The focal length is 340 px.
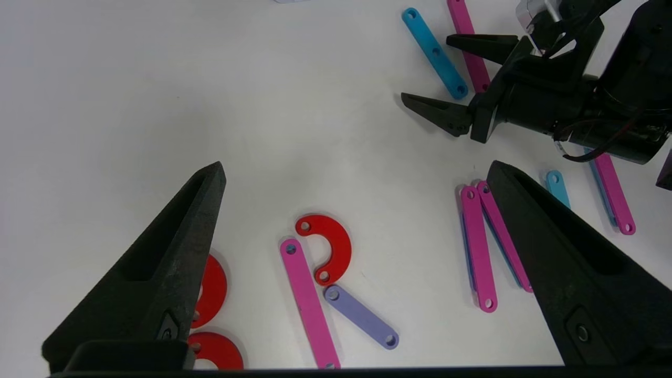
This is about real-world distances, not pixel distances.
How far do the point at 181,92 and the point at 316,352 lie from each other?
10.96 inches

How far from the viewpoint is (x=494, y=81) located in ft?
0.99

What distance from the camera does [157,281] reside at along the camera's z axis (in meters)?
0.07

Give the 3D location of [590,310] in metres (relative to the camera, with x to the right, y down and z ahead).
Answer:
(0.058, 0.028, 0.076)

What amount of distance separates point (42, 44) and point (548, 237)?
42.5 cm

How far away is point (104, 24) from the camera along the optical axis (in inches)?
12.91

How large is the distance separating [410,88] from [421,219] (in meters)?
0.15

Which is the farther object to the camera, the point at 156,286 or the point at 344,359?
the point at 344,359

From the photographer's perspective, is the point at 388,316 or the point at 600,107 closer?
the point at 600,107

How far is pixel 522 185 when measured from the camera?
109mm

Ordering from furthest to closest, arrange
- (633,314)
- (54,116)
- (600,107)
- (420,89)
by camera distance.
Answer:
(420,89), (54,116), (600,107), (633,314)

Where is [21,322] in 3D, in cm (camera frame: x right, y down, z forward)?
(-25.4, 11.1, 27.5)

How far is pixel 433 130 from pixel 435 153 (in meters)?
0.03

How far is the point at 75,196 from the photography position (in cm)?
29.8

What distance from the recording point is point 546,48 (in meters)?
0.27

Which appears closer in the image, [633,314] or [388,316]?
[633,314]

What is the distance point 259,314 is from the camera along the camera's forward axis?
31.0cm

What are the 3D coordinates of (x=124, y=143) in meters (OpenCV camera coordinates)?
(-0.194, -0.040, 0.313)

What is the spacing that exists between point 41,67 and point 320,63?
263 mm

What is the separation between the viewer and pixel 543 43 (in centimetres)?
26.7

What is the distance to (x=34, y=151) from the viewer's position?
0.30m

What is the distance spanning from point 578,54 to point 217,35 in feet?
1.07

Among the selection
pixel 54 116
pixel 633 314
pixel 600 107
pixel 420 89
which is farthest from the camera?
pixel 420 89
